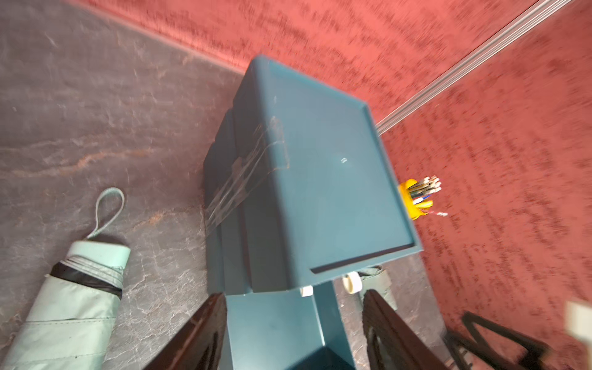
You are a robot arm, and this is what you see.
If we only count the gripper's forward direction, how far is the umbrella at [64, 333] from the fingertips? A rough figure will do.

roughly 2 in

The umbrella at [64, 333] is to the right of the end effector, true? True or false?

false

